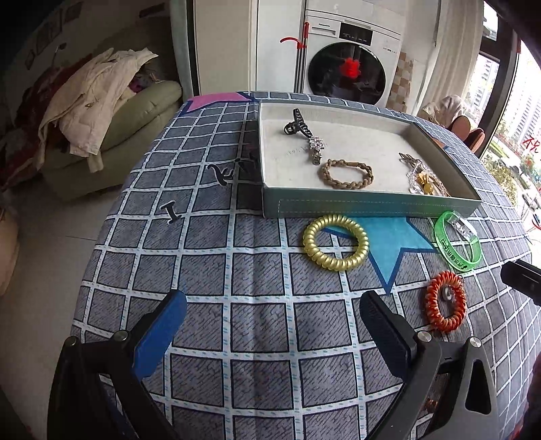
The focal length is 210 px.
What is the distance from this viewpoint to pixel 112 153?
0.690 meters

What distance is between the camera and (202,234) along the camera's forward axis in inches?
6.74

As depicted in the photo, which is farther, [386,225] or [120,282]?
[386,225]

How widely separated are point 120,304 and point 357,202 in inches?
8.53

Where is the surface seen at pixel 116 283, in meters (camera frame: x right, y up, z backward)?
(-0.135, -0.045, -0.140)

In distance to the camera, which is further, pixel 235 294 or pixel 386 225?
pixel 386 225

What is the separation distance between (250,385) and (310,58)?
1.361 meters

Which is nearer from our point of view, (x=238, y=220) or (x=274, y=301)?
(x=274, y=301)

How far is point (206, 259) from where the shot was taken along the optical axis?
15.7 centimetres

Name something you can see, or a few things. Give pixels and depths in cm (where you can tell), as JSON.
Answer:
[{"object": "shallow teal tray", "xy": [372, 204], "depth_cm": 17.1}, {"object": "orange coil tie", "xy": [446, 301]}, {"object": "gold coil hair tie", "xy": [335, 242]}, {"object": "washing machine", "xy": [348, 68], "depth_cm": 89.8}, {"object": "grey checked cloth", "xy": [254, 270], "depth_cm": 15.3}, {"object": "braided tan bracelet", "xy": [346, 174]}]

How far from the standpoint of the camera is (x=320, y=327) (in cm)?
12.8

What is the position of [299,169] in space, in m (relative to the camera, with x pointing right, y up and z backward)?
(0.029, 0.068, -0.220)

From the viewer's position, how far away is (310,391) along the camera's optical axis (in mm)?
101

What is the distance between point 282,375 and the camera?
10.8cm

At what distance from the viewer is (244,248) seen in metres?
0.163

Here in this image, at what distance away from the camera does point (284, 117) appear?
0.977 ft

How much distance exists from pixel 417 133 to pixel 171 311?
438 mm

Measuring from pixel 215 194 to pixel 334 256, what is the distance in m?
0.124
